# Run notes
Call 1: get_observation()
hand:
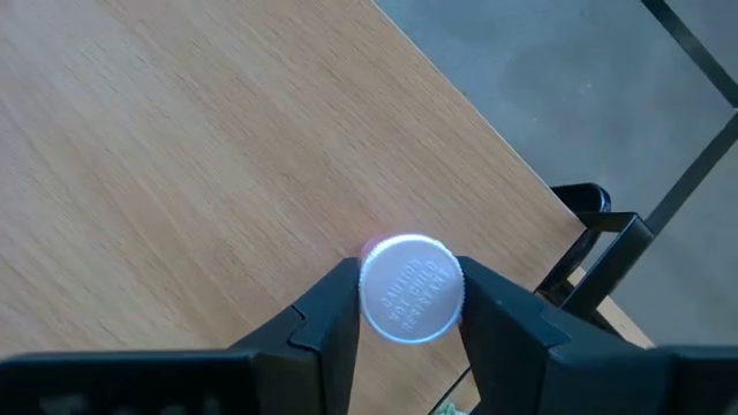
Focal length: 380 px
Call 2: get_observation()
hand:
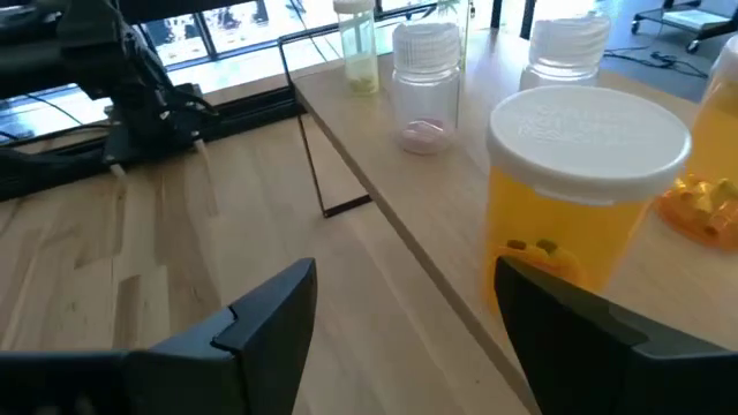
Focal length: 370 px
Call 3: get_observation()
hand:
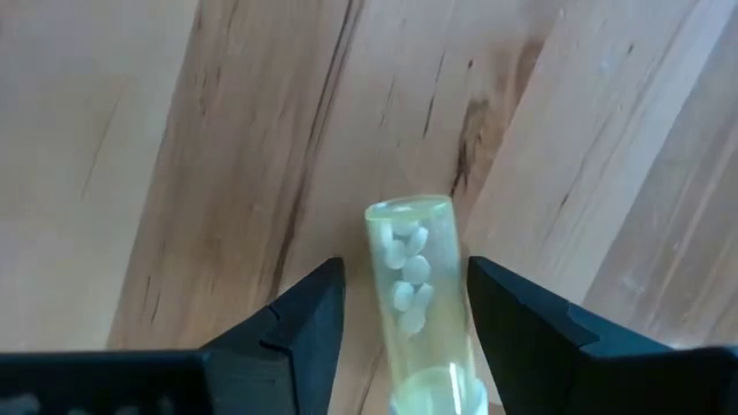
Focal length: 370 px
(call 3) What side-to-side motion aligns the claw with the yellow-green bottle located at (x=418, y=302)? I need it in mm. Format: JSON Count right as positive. {"right_mm": 1}
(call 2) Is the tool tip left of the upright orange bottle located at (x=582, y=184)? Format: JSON {"result": true}
